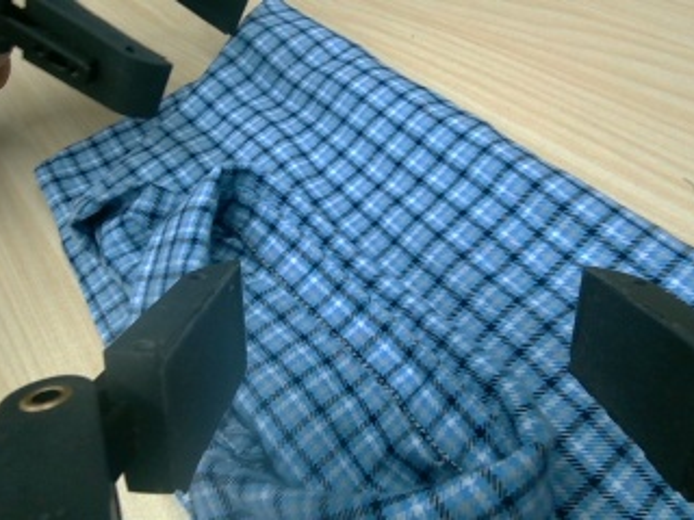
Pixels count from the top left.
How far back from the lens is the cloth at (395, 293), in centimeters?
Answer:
14.1 cm.
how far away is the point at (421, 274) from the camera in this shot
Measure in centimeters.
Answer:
14.7 cm.
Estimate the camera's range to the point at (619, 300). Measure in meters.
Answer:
0.073 m.
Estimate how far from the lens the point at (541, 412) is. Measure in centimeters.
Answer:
11.5 cm.
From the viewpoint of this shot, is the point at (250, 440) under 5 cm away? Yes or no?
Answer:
No.
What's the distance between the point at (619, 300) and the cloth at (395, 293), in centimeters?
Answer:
7.4 cm.
